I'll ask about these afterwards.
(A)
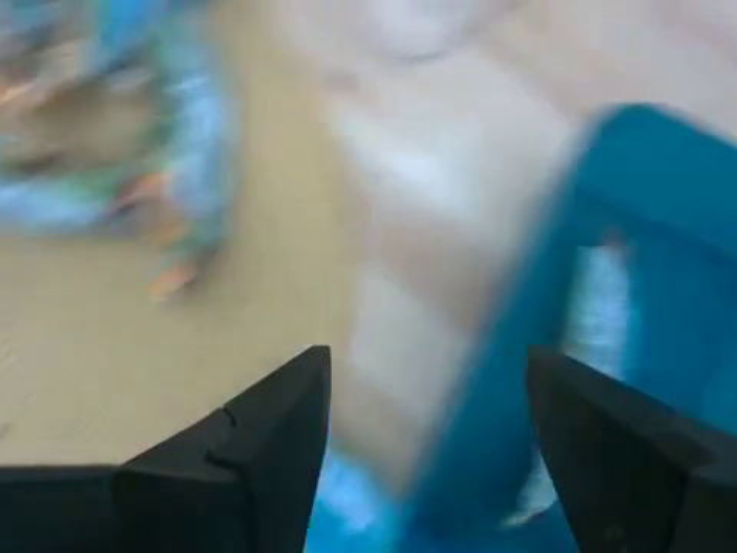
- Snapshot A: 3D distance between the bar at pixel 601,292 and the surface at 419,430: 103 millimetres
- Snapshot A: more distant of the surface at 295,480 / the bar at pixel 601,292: The bar at pixel 601,292
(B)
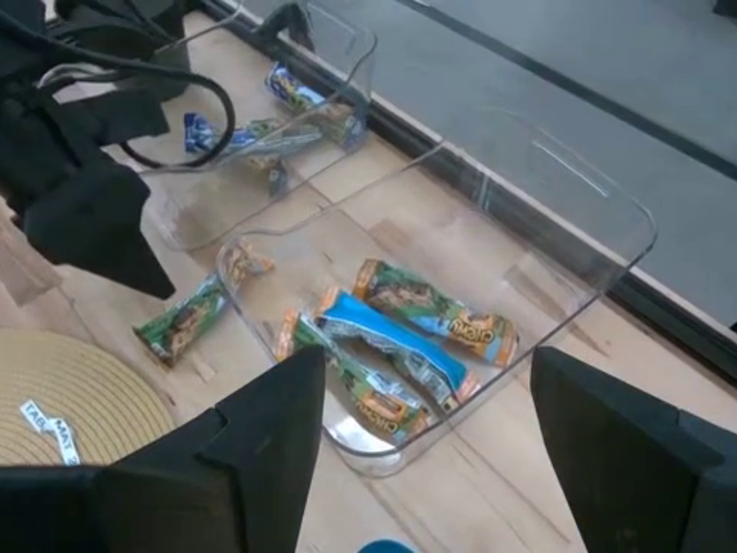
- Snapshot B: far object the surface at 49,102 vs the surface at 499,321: The surface at 499,321
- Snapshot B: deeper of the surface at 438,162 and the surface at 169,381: The surface at 438,162
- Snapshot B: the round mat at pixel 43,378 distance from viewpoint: 381 millimetres
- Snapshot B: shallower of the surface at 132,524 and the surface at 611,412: The surface at 132,524
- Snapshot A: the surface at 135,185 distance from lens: 220 millimetres
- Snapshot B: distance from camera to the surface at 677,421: 69 millimetres
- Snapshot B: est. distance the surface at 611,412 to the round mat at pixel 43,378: 421 millimetres
